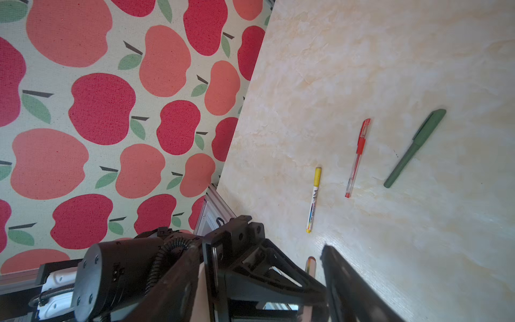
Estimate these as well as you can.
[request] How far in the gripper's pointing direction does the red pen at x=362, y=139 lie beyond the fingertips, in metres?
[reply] Looks like 0.273 metres.
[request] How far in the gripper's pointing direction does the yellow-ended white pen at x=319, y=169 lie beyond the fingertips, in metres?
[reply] Looks like 0.295 metres.
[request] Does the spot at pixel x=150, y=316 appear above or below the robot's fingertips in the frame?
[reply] The spot at pixel x=150, y=316 appears below the robot's fingertips in the frame.
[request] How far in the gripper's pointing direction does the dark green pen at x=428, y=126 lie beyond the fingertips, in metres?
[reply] Looks like 0.215 metres.
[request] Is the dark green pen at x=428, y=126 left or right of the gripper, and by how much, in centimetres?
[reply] From here, 26.8 centimetres right.
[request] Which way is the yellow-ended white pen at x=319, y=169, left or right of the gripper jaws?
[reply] Right, no doubt.
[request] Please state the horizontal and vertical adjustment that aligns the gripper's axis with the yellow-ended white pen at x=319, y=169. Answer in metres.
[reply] Move the gripper 0.136 metres right and 0.123 metres down.
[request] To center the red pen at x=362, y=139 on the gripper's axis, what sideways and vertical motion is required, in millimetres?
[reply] The sideways and vertical offset from the gripper's axis to the red pen at x=362, y=139 is 203 millimetres right and 45 millimetres down.
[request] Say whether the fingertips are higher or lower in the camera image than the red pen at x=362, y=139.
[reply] The fingertips are lower in the camera image.
